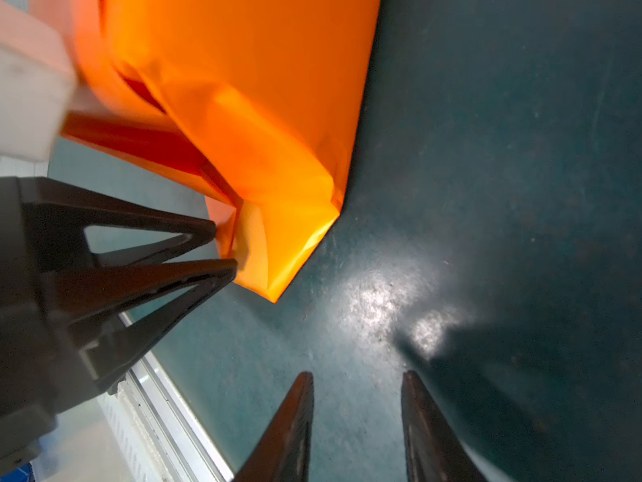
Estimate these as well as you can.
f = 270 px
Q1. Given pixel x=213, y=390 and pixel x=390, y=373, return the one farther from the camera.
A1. pixel x=213, y=390

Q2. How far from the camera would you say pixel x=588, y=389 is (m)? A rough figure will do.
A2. 0.07

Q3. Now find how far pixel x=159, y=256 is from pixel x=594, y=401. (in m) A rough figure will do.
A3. 0.20

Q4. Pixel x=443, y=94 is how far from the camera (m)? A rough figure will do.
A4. 0.10

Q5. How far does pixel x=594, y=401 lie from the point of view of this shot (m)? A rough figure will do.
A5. 0.07

